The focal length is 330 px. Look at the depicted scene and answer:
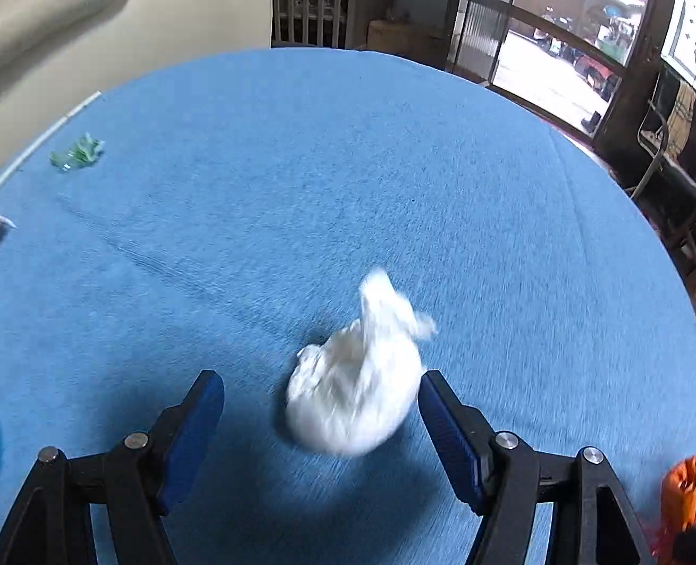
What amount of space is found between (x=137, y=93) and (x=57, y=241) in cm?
24.9

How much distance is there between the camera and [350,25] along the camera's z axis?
136.5 centimetres

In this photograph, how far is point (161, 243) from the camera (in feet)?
0.557

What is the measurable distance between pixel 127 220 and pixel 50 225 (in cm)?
8.1

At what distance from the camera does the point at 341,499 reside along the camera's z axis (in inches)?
4.38

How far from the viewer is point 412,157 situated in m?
0.241

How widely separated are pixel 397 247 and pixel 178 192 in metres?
0.149

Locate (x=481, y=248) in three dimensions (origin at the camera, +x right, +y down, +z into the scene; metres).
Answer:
(0.085, -0.022, 0.195)

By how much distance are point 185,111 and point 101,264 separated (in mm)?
189

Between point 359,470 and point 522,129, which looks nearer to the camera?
point 359,470

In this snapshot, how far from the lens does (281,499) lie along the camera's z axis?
0.108 m

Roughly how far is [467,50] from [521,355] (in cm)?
168.3

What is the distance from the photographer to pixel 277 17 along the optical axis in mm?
1429

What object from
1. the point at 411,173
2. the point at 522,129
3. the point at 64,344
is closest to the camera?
the point at 64,344

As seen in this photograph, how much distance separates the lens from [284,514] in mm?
105

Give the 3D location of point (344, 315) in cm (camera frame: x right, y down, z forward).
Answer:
(-0.1, 1.6, 15.8)

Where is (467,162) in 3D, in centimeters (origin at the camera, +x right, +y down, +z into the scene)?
(10.1, -9.9, 24.8)

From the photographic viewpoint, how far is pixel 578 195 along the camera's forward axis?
0.257m

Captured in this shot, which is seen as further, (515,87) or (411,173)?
(515,87)

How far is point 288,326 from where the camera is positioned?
0.151 meters

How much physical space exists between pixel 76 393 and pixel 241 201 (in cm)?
15.0

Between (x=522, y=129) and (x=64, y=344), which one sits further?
(x=522, y=129)

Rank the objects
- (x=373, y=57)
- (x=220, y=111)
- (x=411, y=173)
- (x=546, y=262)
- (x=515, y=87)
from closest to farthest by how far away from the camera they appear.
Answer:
1. (x=546, y=262)
2. (x=411, y=173)
3. (x=220, y=111)
4. (x=373, y=57)
5. (x=515, y=87)
